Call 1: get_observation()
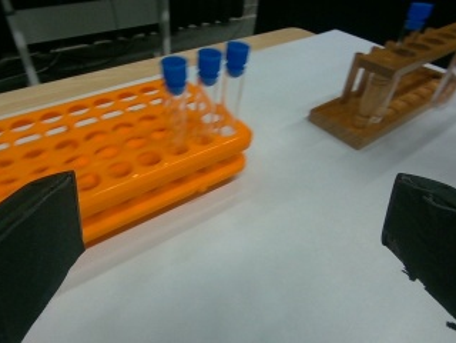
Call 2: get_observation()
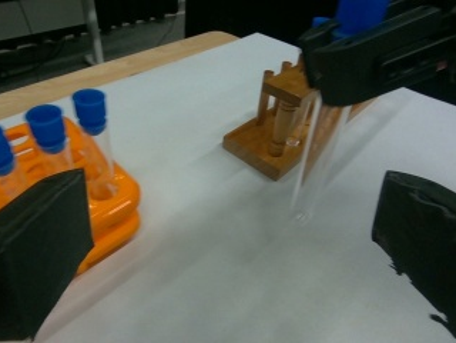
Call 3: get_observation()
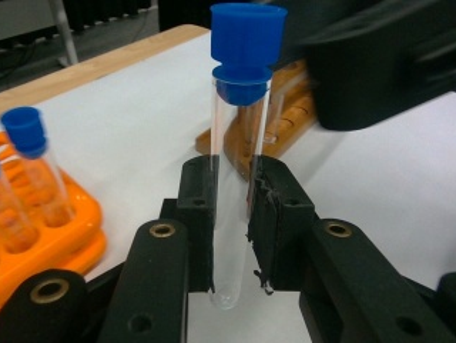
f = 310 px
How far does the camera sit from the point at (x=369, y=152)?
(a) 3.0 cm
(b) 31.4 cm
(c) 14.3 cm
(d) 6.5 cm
(b)
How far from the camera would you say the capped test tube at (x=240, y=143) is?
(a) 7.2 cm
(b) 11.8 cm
(a)
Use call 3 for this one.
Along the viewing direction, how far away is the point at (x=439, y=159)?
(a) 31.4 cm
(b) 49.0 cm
(a)
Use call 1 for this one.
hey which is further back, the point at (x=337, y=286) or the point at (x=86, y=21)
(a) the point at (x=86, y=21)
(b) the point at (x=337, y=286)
(a)
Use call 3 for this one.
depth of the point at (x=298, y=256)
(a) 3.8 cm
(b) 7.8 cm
(b)
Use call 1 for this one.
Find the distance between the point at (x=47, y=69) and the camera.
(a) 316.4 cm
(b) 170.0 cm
(b)
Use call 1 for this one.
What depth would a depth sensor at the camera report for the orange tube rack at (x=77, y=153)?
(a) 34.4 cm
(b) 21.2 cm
(b)
